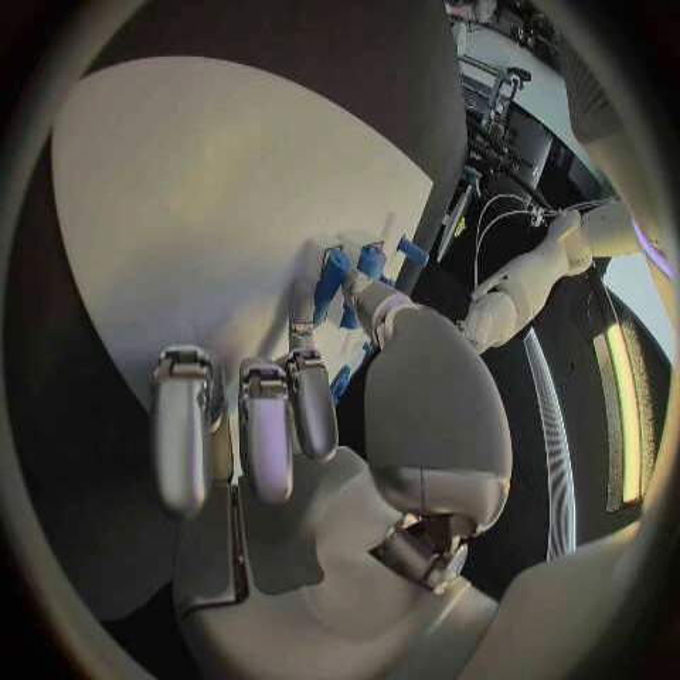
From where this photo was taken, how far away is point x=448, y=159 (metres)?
0.278 m or so.
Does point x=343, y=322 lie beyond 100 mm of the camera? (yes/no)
Yes.
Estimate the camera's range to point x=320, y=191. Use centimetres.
Its depth is about 10.0 cm.
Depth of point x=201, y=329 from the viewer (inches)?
About 3.1 in from the camera.
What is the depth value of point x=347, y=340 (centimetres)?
It's 28.8 cm away.
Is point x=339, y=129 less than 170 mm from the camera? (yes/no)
Yes.
